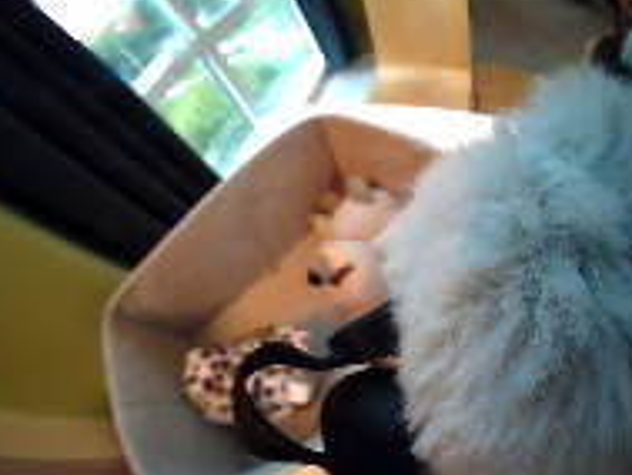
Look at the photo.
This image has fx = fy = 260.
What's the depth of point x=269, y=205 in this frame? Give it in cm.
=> The depth is 34.4 cm.
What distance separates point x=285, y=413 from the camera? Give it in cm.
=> Point x=285, y=413 sits about 26.4 cm away.
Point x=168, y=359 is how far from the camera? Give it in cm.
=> It's roughly 30.2 cm from the lens.
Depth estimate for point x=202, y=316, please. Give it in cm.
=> 36.9 cm from the camera.
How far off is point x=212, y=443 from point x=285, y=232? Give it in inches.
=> It's about 11.9 in.
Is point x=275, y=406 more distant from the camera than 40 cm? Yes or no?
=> no
